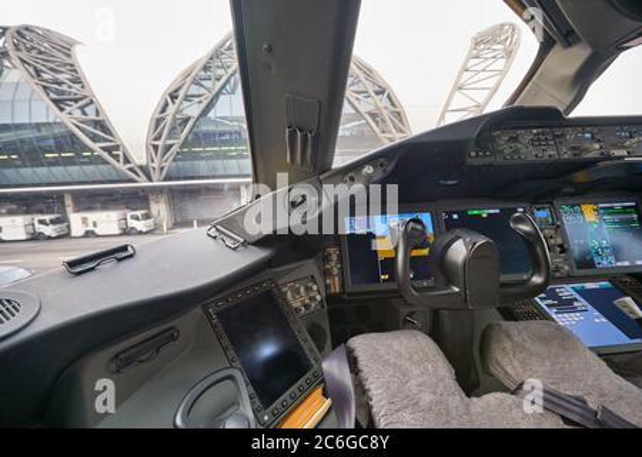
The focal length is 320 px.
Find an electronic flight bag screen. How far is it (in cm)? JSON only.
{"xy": [266, 346], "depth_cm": 75.3}
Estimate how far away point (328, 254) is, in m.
1.057
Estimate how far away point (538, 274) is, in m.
0.693
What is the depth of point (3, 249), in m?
0.834
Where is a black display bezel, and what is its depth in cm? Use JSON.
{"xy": [236, 363], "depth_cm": 69.5}
